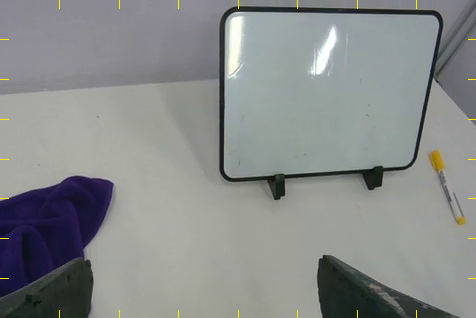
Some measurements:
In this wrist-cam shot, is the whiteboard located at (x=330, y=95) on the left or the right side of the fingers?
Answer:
right
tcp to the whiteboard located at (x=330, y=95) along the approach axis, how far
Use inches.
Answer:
14.2
